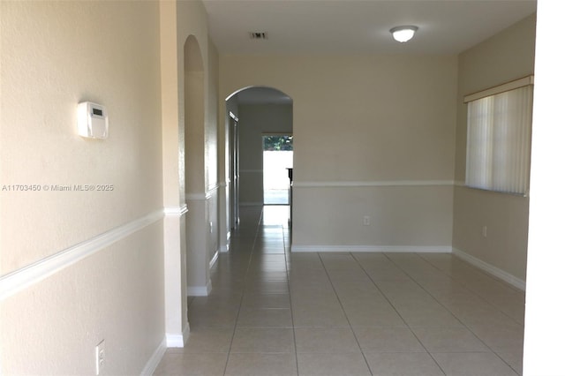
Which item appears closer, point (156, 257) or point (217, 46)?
point (156, 257)

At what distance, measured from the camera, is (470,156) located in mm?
5266

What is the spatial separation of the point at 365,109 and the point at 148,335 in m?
4.16

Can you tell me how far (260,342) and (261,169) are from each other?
847 cm

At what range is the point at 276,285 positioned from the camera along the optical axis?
4320 mm

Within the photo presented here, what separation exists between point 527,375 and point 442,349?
2194 mm

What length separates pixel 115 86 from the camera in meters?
1.93

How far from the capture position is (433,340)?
9.91 feet

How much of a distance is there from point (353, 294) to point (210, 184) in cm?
196

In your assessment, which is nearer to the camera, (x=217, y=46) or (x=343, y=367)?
(x=343, y=367)

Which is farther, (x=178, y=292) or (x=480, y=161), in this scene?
(x=480, y=161)

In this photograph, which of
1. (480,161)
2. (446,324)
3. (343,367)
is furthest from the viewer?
(480,161)

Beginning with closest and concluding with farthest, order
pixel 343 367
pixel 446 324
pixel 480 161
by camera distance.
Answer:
pixel 343 367, pixel 446 324, pixel 480 161

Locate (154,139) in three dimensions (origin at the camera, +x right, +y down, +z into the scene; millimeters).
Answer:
(-742, -285, 2570)

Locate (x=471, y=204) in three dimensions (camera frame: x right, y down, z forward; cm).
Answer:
(226, 19, 527)

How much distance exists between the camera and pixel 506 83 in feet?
14.4

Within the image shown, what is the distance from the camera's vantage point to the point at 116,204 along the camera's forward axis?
1962 millimetres

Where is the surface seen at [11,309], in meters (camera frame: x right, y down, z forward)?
(-0.72, 0.32, 1.17)

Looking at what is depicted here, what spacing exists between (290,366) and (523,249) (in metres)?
2.75

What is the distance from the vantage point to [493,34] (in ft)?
15.5

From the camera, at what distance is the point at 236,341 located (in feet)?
9.84

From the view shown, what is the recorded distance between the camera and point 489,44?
15.9 feet

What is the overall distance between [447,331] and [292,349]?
1.16 m
